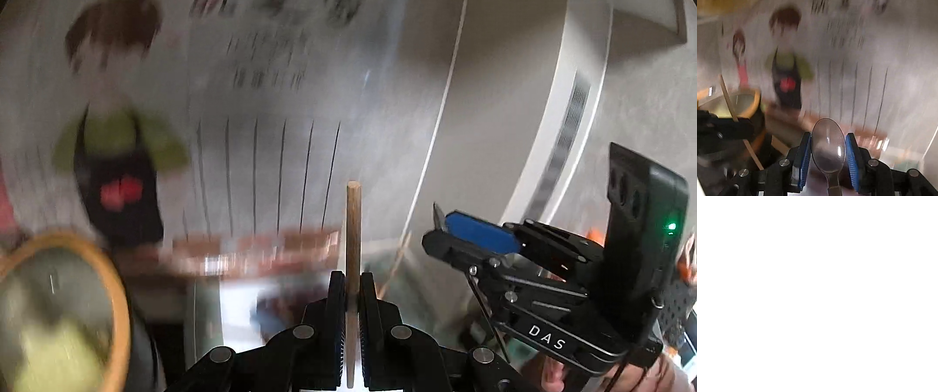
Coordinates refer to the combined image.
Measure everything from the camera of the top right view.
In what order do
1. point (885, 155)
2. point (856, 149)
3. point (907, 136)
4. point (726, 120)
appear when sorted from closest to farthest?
1. point (856, 149)
2. point (726, 120)
3. point (907, 136)
4. point (885, 155)

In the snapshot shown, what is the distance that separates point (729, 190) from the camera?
5.0 cm

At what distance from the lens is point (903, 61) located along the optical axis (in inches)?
10.84

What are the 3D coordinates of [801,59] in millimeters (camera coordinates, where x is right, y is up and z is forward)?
(-53, 128, 443)

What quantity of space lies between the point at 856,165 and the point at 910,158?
16.22 inches

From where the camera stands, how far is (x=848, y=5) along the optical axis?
0.292 meters

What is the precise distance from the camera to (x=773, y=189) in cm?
5.4

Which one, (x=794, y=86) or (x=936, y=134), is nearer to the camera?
(x=936, y=134)

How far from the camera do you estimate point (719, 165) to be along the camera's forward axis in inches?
10.54

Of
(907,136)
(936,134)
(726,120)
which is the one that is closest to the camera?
(726,120)

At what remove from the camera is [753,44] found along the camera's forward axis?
0.564 m

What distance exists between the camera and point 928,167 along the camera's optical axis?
24.6cm

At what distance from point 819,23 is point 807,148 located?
14.29 inches

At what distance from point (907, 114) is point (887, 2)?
0.963 ft

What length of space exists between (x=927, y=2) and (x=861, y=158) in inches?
13.90

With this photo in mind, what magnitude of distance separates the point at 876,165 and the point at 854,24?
33.3 cm

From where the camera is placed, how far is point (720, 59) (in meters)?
0.906

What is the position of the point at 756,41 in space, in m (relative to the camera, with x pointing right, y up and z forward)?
(-0.276, 0.252, 0.544)

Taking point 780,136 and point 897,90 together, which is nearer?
point 897,90

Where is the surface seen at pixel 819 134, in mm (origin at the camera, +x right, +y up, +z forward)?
(1, -33, 123)

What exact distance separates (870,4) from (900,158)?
0.465m

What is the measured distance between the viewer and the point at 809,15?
363mm

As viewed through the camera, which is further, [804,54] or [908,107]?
[804,54]
